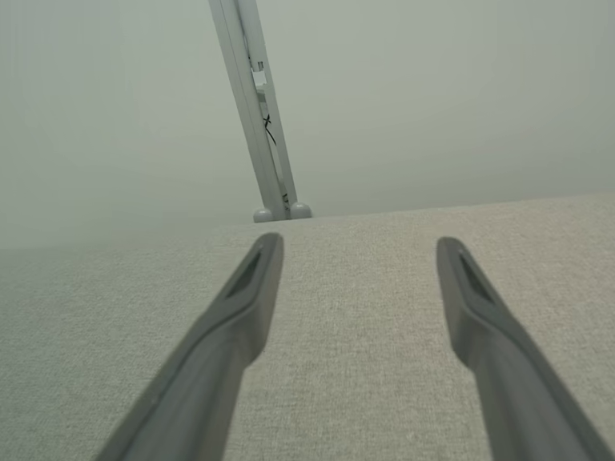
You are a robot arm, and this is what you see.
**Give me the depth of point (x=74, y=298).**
38 cm

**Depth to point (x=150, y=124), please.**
73 cm

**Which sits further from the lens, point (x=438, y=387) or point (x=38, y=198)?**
Point (x=38, y=198)

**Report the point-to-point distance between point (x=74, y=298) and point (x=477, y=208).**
40 cm

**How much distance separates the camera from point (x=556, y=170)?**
63 cm

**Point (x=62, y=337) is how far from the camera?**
33 cm

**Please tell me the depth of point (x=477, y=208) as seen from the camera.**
40 cm

